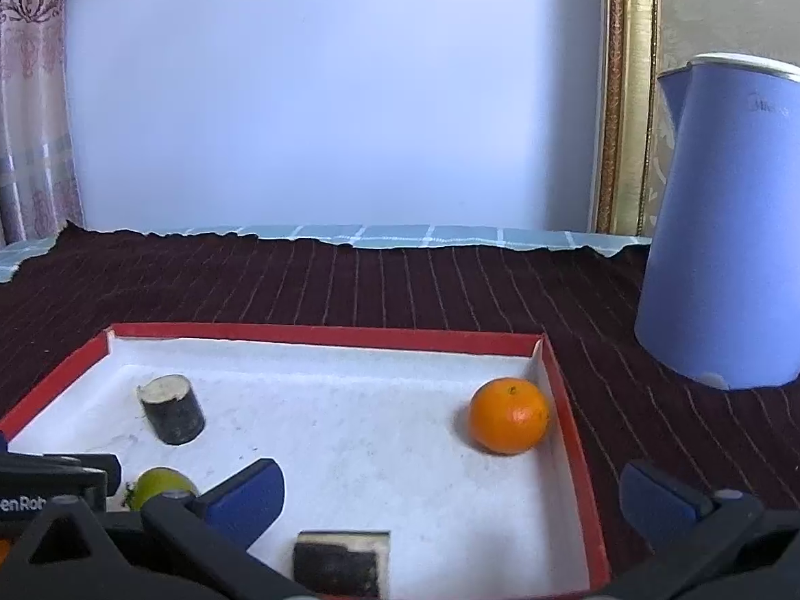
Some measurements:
Give your best guess for how wide the orange located at column 509, row 409 is. Use a full sentence. The breadth of the orange located at column 509, row 409 is about 0.041 metres.
camera to the green fruit located at column 162, row 474 distance pls
Use a full sentence. The estimated depth of the green fruit located at column 162, row 474 from the camera is 0.198 metres.
How far is the orange located at column 509, row 409 from me, looking through this camera? Use a full sentence. Along the camera's viewing axis, the orange located at column 509, row 409 is 0.252 metres out.
